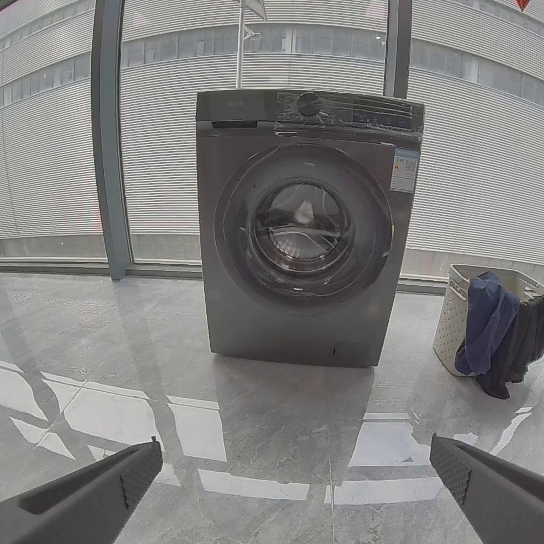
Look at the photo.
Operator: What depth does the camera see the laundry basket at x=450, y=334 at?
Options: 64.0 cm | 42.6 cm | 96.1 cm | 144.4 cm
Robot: 96.1 cm
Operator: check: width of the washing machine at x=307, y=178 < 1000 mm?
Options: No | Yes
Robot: Yes
